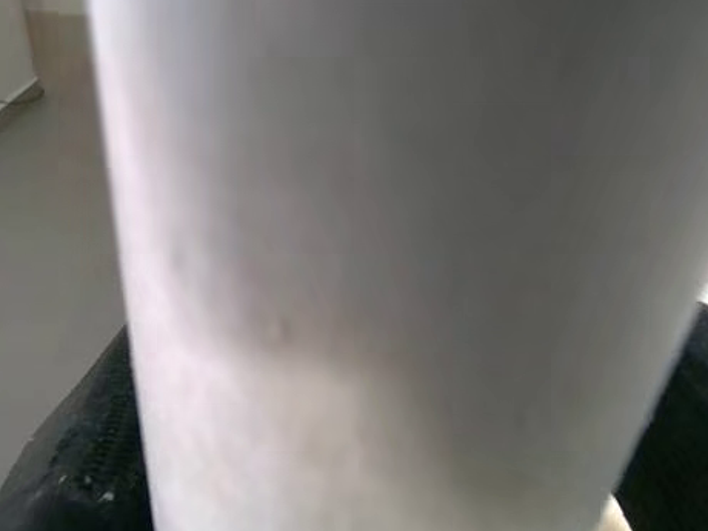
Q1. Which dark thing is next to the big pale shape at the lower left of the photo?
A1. A black, textured piece is next to it.

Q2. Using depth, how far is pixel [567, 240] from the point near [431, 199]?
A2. Somewhere around 0.5 in.

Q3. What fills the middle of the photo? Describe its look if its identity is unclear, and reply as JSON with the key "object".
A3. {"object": "smooth, blurry, pale grey rounded surface"}

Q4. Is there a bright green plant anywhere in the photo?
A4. No, there isn't.

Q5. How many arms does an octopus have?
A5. An octopus has eight arms.

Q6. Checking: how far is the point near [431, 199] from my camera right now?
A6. I'd say 2.0 in.

